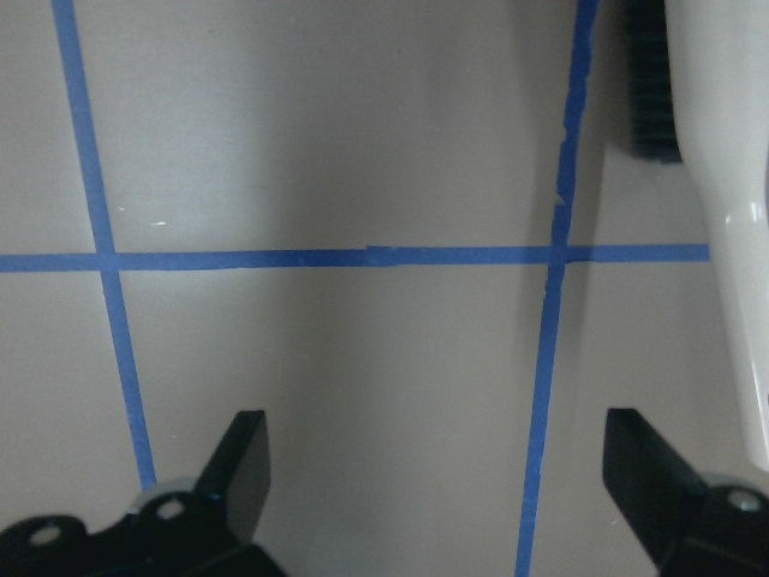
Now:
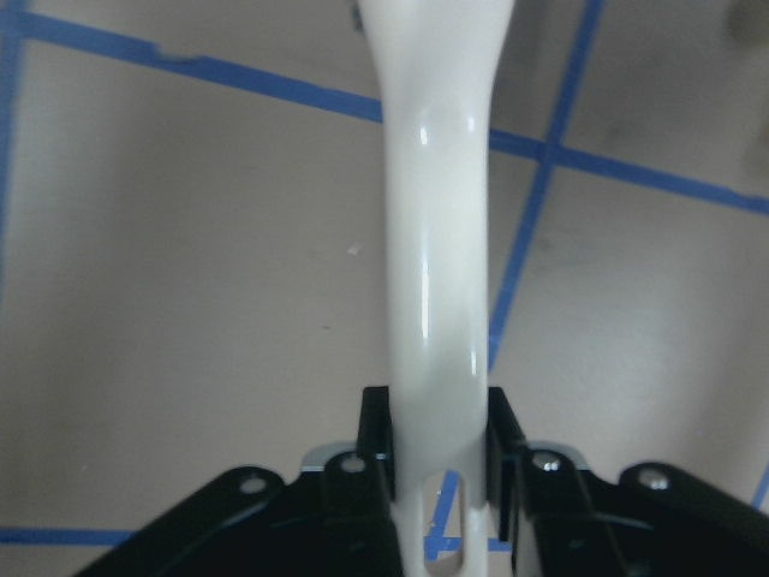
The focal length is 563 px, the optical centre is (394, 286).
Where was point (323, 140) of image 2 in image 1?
out of view
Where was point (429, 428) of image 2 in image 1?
out of view
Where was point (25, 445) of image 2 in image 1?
[607, 157]
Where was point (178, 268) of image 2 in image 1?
out of view
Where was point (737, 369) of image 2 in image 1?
out of view
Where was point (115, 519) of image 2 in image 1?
[679, 232]
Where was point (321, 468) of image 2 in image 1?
on the gripper
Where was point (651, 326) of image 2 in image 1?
out of view
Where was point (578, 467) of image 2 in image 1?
on the gripper
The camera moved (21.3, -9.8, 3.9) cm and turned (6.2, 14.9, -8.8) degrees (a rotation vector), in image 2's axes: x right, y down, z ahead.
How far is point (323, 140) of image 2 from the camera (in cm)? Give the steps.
Match in image 1: out of view, so can't triangulate
Depth ≈ 26.1 cm
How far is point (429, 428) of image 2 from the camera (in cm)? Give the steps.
Match in image 1: out of view, so can't triangulate
Depth ≈ 13.2 cm
